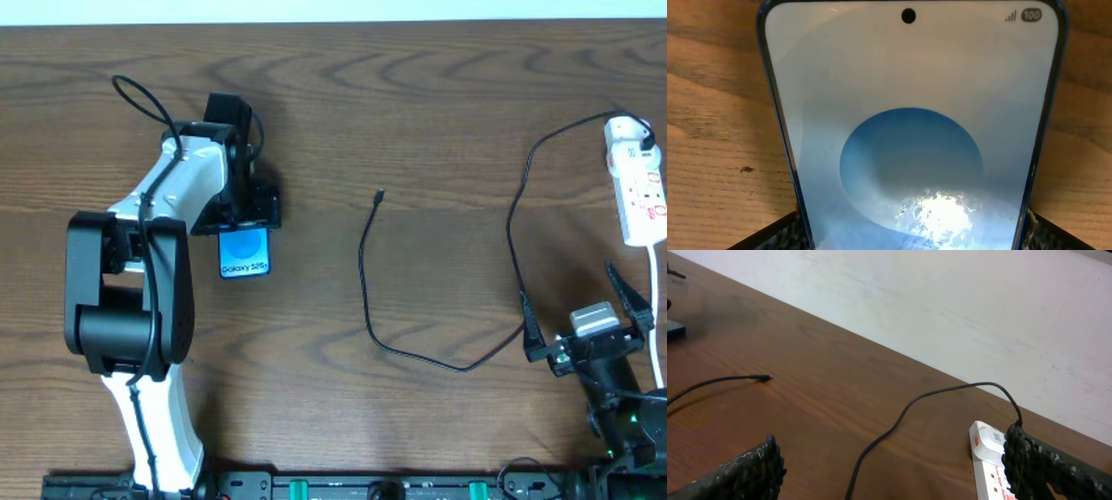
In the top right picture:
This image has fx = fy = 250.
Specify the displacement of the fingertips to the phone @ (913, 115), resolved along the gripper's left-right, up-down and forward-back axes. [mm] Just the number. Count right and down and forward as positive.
1, -48, -8

